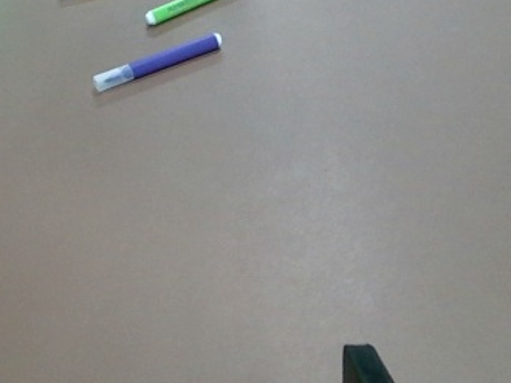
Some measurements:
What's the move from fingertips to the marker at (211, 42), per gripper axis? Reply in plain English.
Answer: Your fingertips get to the marker at (211, 42) if you move the hand 2.0 centimetres right, 10.2 centimetres up and 43.5 centimetres forward.
